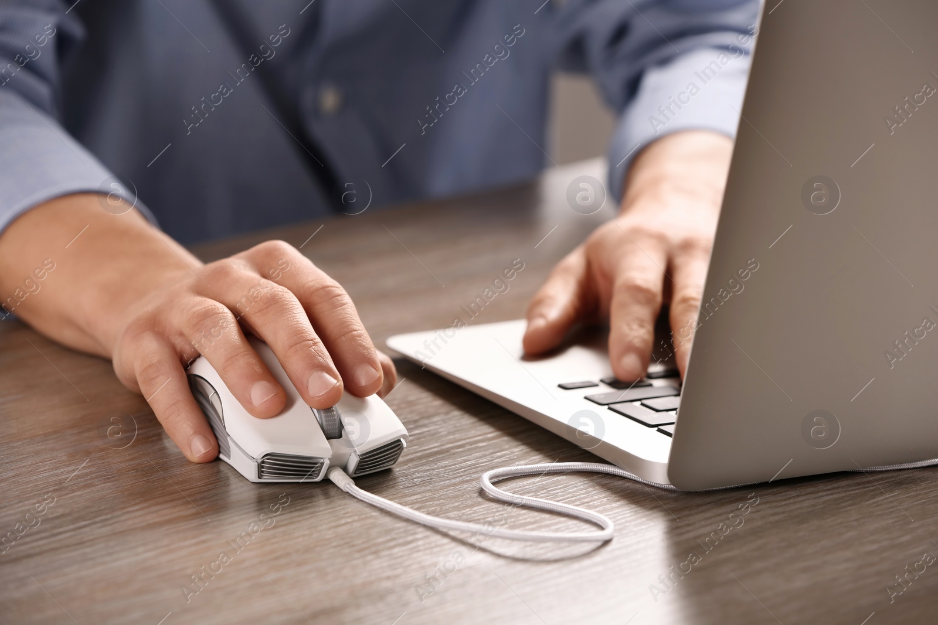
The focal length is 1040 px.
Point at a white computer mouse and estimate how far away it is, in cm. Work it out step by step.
Position in the image: (296, 429)
Opposite edges: (199, 405), (401, 450)
Apparent size = √((401 - 199)² + (450 - 405)²) = 207 px
Real size ≈ 7.5 cm
Depth = focal length × real size / apparent size = 1040 × 7.5 / 207 = 37.7 cm
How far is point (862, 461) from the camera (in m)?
0.36
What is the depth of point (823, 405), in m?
0.35
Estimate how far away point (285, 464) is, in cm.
37.0
